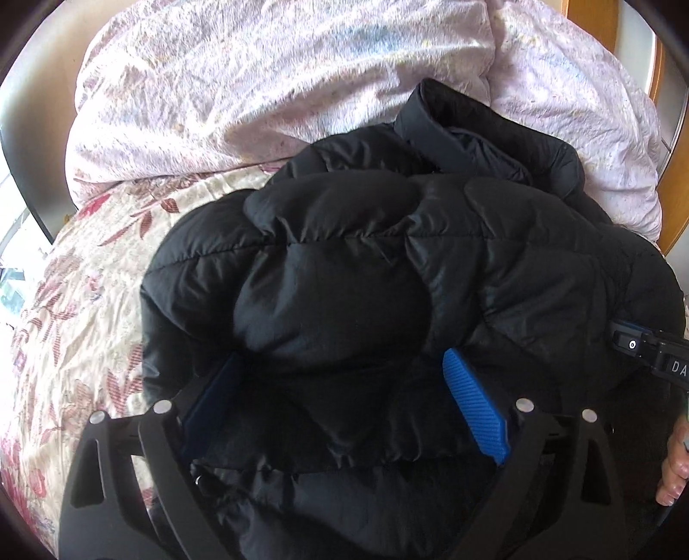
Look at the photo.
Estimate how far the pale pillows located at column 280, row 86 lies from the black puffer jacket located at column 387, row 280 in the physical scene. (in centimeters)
roughly 22.8 cm
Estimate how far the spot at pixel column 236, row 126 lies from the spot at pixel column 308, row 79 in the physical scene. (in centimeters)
roughly 8.3 cm
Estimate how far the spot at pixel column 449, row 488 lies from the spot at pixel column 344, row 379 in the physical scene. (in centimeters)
roughly 6.8 cm
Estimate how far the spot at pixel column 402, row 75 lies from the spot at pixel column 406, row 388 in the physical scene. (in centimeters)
roughly 25.3 cm
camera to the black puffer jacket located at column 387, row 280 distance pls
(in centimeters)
9.7 cm or so.
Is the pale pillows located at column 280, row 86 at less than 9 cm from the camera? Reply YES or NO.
NO
